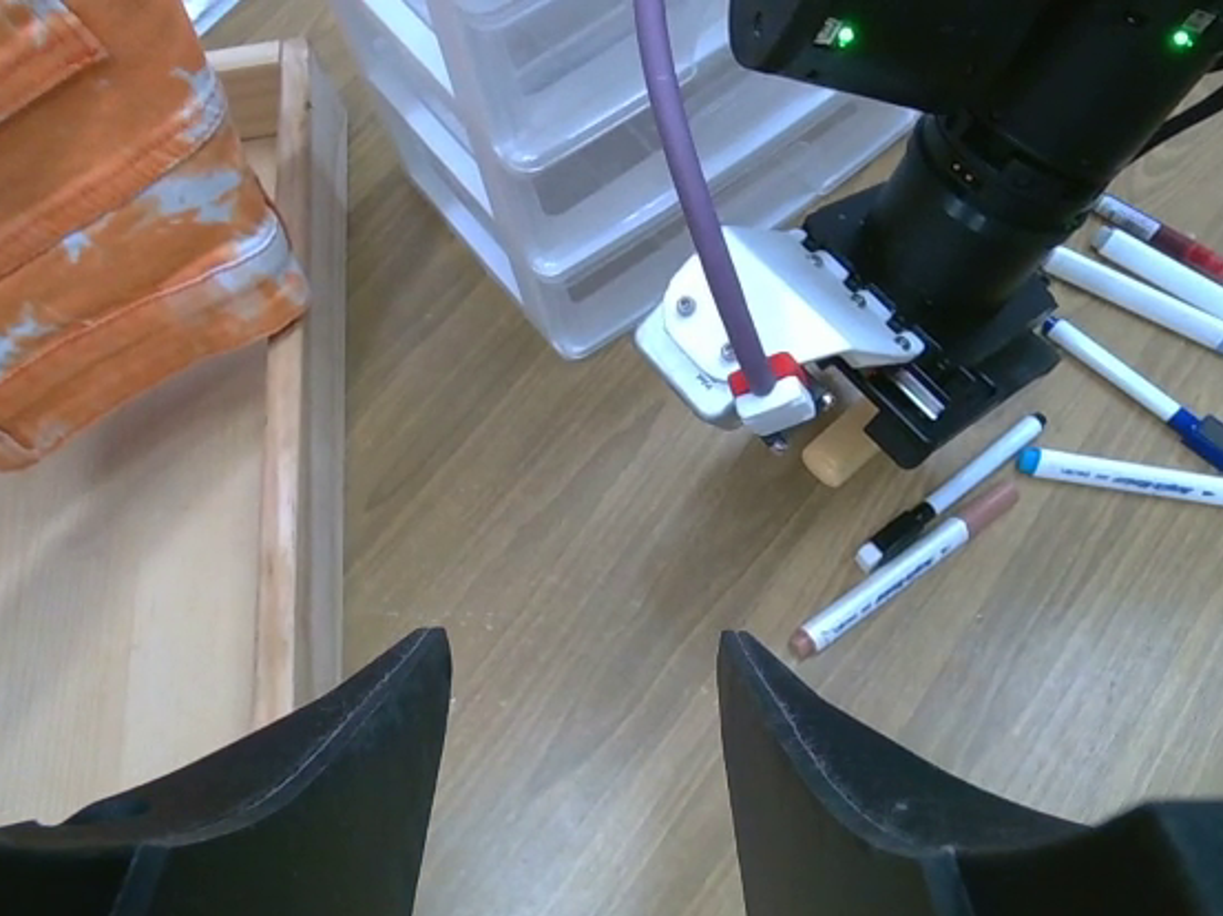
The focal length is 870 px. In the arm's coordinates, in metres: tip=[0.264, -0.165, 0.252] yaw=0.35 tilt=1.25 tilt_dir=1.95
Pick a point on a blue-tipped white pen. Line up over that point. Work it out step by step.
Blue-tipped white pen: pixel (1204, 436)
Where the gripper would land: (659, 786)
Offset right in the picture ≈ 0.247 m
Offset up in the picture ≈ 0.145 m
Picture right, in the arm's axes = (cos(yaw), sin(yaw)) = (cos(0.35), sin(0.35)) = (0.939, 0.343)
Picture up, in the arm's axes = (-sin(yaw), cos(yaw)) = (-0.343, 0.939)
Move = offset right · picture right + offset up · picture up = 0.247 · (0.939, 0.343) + 0.145 · (-0.343, 0.939) = (0.182, 0.221) m
Target = tip + move = (0.264, -0.165) + (0.182, 0.221) = (0.446, 0.056) m
Distance to move = √(0.182² + 0.221²) = 0.286 m
Lined up to begin with (within 0.02 m)? 0.286 ≥ 0.02, so no
